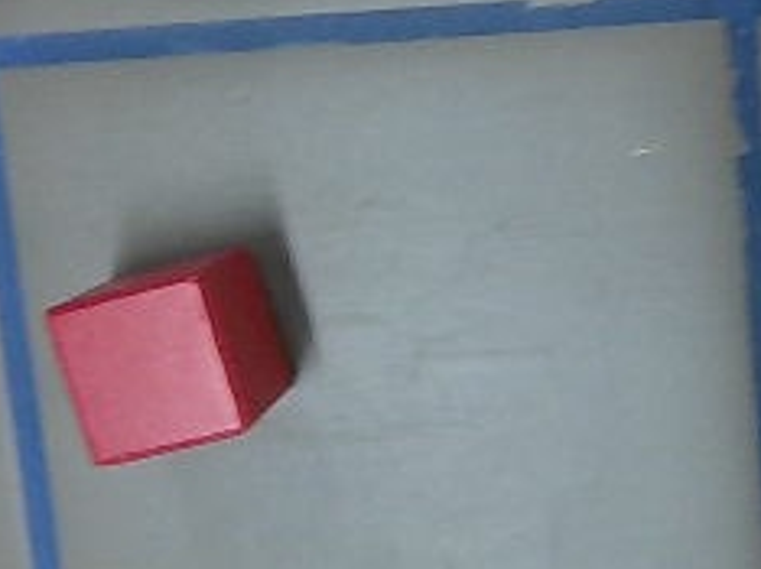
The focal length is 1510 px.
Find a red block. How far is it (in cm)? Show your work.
Pixel: (173, 352)
Edges: (68, 392), (276, 326)
Size in pixels = √((276 - 68)² + (392 - 326)²) = 218 px
True size ≈ 6.4 cm
Depth = focal length × true size / size in pixels = 1510 × 6.4 / 218 = 44.3 cm
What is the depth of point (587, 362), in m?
0.473
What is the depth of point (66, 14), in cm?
46.7
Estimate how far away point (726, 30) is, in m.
0.454
